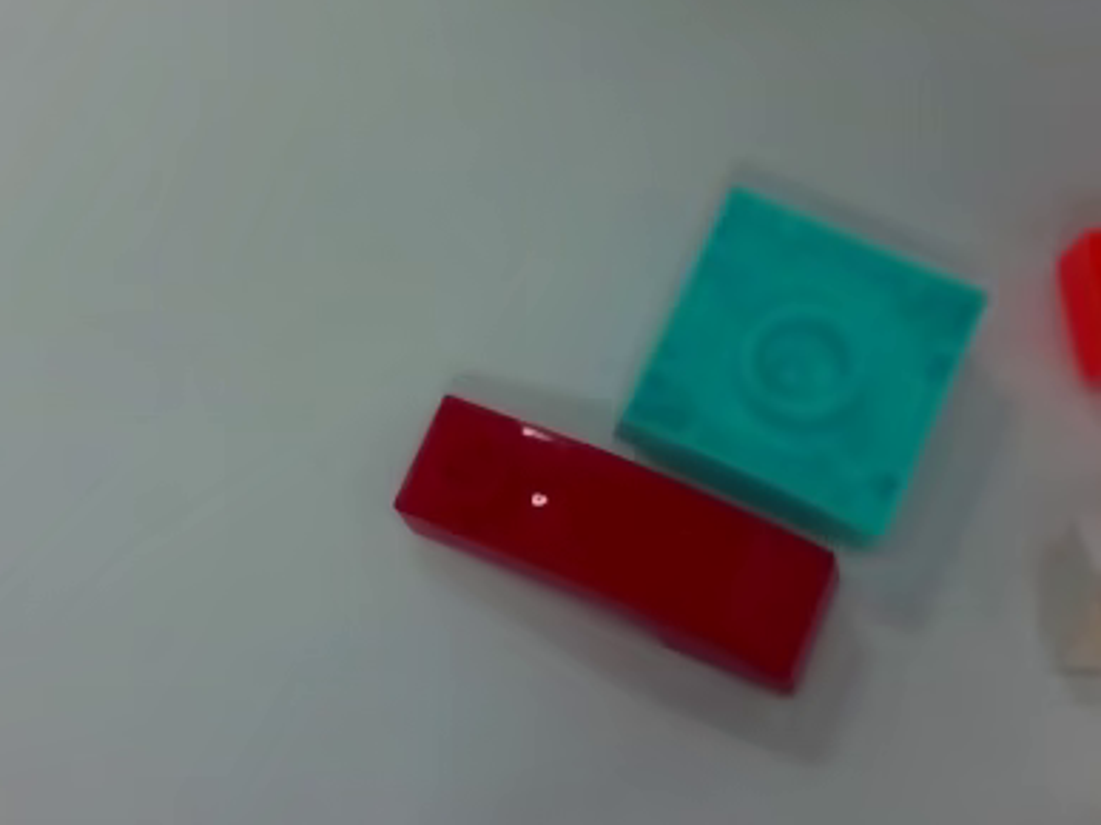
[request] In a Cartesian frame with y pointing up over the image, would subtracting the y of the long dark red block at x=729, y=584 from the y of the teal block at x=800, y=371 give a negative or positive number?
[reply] positive
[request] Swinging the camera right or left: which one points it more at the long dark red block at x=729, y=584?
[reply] right
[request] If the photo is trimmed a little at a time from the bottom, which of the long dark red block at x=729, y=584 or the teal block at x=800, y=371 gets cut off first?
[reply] the long dark red block
